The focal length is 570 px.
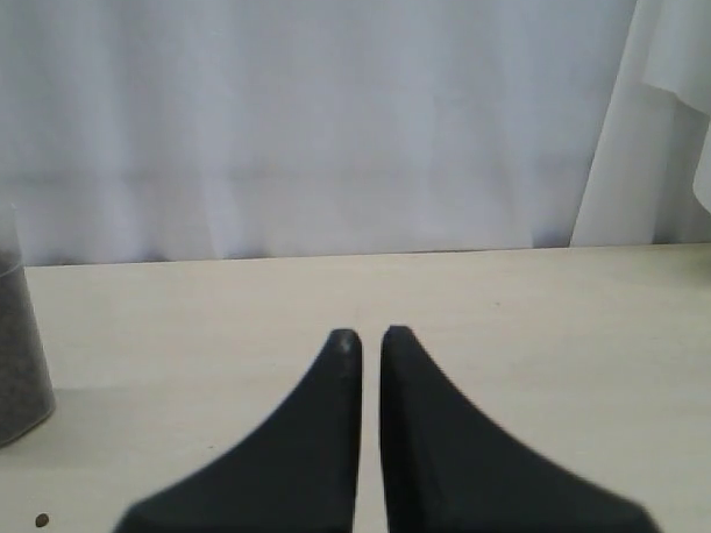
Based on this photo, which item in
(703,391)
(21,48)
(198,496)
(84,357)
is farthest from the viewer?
(21,48)

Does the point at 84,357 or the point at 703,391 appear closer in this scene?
the point at 703,391

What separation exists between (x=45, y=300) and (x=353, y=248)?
35.9 cm

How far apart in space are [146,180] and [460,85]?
38.8cm

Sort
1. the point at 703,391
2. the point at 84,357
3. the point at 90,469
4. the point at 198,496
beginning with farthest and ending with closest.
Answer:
1. the point at 84,357
2. the point at 703,391
3. the point at 90,469
4. the point at 198,496

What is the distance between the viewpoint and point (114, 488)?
395mm

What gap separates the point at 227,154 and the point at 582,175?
42.9 cm

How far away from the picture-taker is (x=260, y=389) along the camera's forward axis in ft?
1.604

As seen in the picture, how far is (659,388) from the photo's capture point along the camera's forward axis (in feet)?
1.581

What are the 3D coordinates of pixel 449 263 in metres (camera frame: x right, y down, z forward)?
(0.116, -0.004, 0.709)

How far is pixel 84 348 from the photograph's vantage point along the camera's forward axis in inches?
21.70

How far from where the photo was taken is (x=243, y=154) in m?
0.676

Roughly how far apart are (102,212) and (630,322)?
1.999 ft

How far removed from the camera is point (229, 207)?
707mm

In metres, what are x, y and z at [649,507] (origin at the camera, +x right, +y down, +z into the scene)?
(0.186, 0.152, 0.374)

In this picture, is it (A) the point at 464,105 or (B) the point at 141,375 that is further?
(A) the point at 464,105

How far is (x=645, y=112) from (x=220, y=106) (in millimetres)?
490

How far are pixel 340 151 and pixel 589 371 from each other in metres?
0.360

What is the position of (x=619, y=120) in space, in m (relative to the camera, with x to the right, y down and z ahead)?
(0.307, -0.170, 0.669)

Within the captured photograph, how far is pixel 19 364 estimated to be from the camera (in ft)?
1.387

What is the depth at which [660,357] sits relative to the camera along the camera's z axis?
521 millimetres

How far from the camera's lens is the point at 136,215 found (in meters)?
0.710

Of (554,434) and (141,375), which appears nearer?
(554,434)
